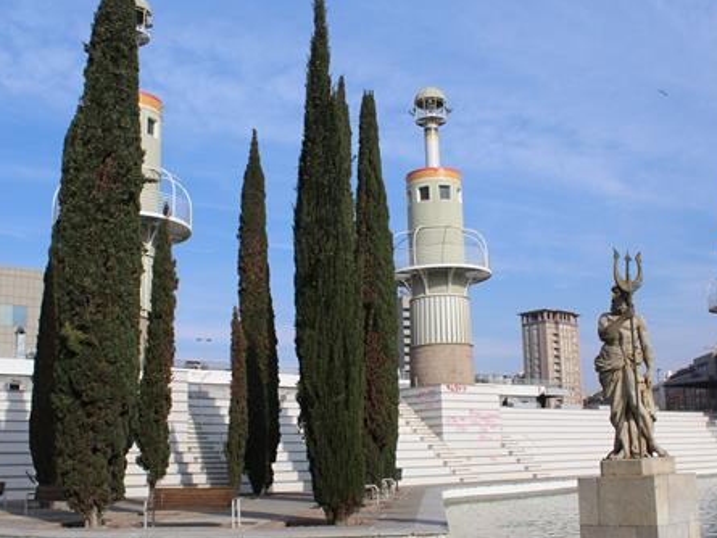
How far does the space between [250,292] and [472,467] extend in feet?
39.1

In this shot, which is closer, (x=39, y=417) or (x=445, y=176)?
(x=39, y=417)

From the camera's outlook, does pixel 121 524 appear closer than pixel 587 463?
Yes

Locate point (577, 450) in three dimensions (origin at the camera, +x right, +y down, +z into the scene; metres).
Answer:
(10.05, 8.31, 36.53)

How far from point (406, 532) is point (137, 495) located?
13.5 metres

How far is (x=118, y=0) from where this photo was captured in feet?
52.5

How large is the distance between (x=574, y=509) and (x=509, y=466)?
38.0ft

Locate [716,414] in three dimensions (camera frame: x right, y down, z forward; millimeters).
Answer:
(24023, 9790, 53437)

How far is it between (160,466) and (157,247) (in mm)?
5917

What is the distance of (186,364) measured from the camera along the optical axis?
37.2 m

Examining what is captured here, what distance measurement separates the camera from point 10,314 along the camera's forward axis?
5451cm

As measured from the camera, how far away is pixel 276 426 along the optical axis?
935 inches

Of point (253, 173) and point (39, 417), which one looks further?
point (253, 173)

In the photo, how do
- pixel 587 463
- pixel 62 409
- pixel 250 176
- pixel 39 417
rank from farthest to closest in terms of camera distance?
1. pixel 587 463
2. pixel 250 176
3. pixel 39 417
4. pixel 62 409

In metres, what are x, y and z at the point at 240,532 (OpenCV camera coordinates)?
(-1.75, 3.91, 11.85)

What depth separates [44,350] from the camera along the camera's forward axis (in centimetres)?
2146

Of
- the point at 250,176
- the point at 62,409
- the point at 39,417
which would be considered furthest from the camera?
the point at 250,176

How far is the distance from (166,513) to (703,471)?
2851 centimetres

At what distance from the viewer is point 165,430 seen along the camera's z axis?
829 inches

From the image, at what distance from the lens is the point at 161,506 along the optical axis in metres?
15.4

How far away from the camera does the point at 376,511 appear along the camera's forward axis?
1682 cm

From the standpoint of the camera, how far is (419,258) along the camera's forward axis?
3767cm

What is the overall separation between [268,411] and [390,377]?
14.1ft
